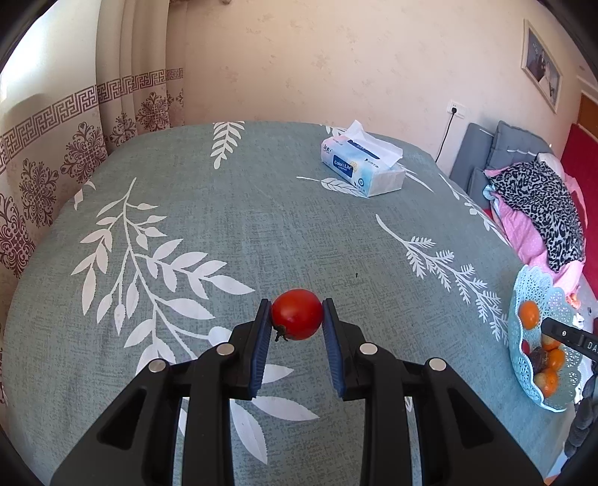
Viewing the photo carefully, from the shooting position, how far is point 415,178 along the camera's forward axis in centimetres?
41.3

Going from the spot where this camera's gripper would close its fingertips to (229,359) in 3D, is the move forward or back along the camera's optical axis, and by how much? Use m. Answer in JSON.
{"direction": "back", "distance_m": 0.058}

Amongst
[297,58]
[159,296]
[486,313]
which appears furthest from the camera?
[297,58]

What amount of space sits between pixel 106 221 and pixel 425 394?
338 millimetres

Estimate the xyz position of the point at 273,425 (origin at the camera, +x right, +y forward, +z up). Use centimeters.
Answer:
(-1.6, 12.4, -12.5)

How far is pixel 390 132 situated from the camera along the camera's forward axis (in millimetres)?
1094

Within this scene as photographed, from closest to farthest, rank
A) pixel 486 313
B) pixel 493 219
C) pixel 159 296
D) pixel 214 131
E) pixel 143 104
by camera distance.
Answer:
pixel 159 296
pixel 486 313
pixel 214 131
pixel 143 104
pixel 493 219

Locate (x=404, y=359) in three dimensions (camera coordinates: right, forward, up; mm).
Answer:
(95, 169, -98)

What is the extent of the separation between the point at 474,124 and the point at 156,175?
175.3 centimetres

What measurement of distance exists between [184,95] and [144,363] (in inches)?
42.91

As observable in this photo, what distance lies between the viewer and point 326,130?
45.2cm

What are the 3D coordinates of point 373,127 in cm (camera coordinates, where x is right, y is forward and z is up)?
(41.1, 106.4, 63.7)

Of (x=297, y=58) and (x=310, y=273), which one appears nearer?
(x=310, y=273)

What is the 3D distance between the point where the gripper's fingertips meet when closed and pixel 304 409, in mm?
82

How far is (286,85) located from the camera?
2.823 feet

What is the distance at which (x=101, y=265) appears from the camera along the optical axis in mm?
178

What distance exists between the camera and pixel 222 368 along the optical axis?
0.223 feet

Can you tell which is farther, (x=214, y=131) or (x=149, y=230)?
(x=214, y=131)

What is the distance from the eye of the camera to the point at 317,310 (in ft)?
0.37

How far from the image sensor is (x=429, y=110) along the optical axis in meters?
1.00

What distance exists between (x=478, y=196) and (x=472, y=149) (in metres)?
0.32

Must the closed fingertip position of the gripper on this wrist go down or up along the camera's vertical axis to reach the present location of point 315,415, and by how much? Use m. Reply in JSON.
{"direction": "down", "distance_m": 0.086}

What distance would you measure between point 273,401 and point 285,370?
2.6 cm

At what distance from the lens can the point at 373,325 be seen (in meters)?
0.19

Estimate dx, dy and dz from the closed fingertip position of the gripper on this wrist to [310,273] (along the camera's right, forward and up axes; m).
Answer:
(0.014, 0.093, 0.009)

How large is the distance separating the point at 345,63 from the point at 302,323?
1.16m

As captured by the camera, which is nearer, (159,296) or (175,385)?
(175,385)
